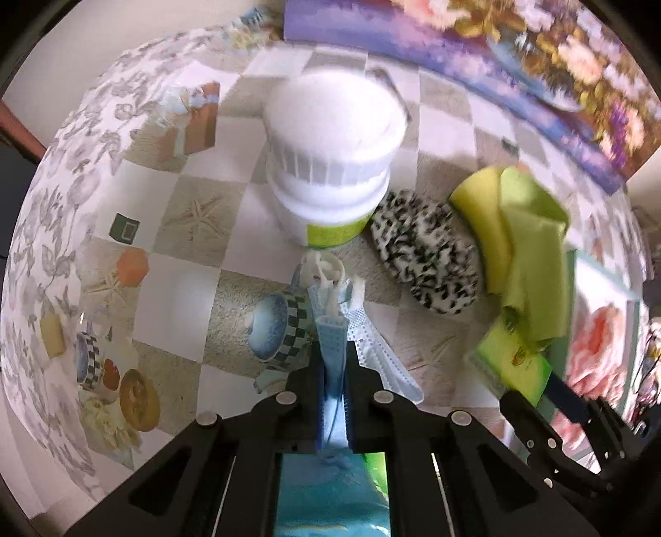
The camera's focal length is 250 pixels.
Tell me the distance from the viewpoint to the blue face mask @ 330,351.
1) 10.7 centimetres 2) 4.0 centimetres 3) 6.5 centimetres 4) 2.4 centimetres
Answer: 1) 10.7 centimetres
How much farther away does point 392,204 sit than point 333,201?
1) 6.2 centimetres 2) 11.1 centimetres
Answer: 1) 6.2 centimetres
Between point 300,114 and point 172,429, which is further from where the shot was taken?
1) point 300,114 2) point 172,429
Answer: 2) point 172,429
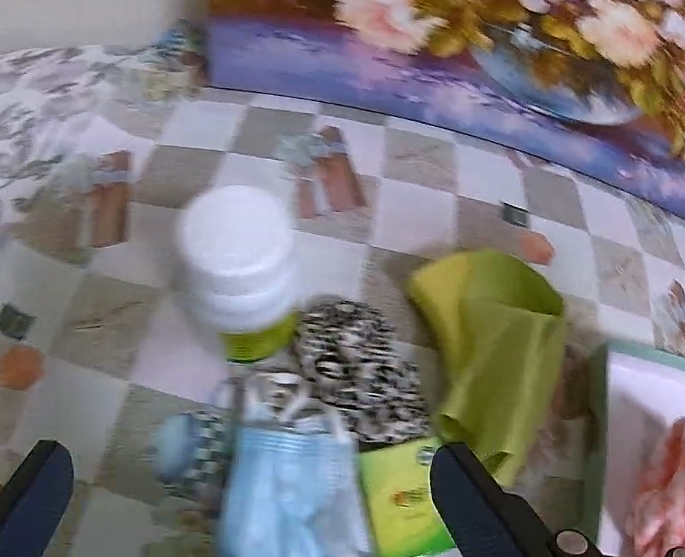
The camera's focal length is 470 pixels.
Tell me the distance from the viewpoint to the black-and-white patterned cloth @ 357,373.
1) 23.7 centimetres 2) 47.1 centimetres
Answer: 1) 23.7 centimetres
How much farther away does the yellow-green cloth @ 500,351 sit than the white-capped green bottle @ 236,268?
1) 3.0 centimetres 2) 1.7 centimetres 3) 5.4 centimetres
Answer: 3) 5.4 centimetres
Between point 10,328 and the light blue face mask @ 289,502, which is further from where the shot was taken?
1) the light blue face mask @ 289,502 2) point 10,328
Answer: 2) point 10,328
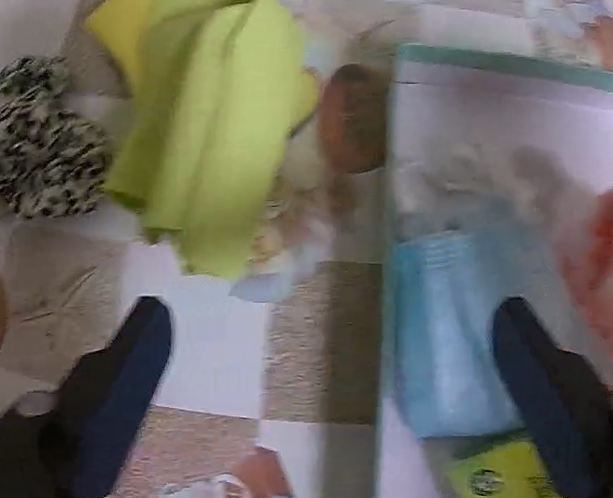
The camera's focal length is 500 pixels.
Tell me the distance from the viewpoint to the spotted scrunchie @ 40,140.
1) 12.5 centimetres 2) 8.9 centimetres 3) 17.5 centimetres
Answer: 3) 17.5 centimetres
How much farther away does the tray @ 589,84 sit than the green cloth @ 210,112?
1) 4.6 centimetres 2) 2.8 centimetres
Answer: 1) 4.6 centimetres
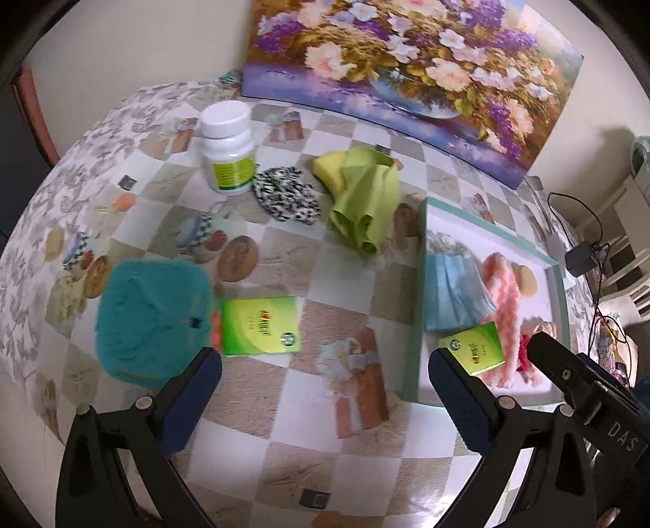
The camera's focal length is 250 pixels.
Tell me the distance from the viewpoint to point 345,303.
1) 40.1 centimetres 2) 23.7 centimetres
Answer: 2) 23.7 centimetres
